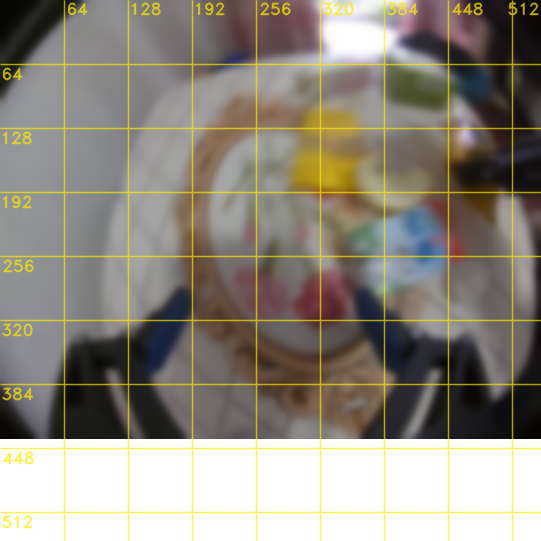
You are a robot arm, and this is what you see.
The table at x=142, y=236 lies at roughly 18.1 centimeters from the camera.
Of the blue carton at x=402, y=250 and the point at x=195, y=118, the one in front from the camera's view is the blue carton at x=402, y=250.
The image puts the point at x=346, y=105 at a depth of 18.4 centimeters.
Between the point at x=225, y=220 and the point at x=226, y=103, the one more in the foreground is the point at x=225, y=220.
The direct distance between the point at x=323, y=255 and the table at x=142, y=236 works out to 17.3 centimeters.
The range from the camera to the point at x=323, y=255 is 14.1 centimeters.
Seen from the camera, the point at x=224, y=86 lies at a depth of 24.2 centimeters.
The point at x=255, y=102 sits 21.2 centimeters from the camera.
